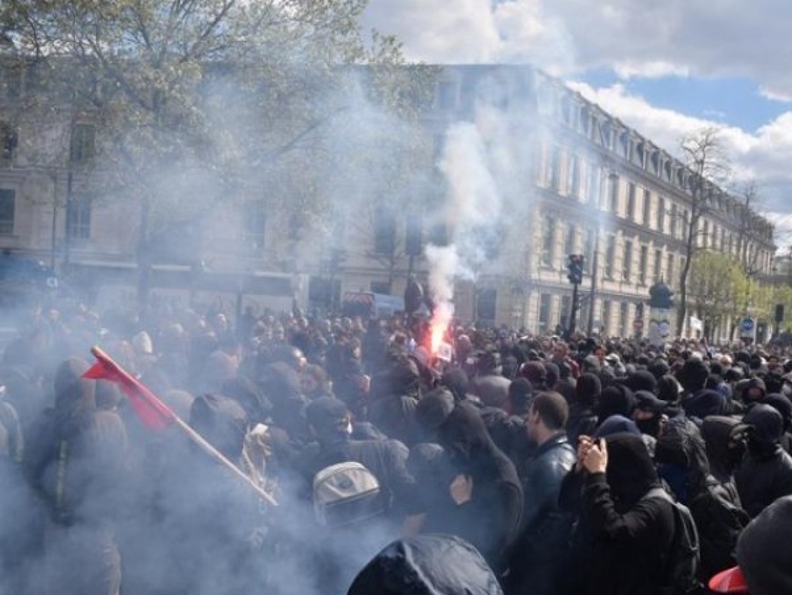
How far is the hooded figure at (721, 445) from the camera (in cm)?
438.7
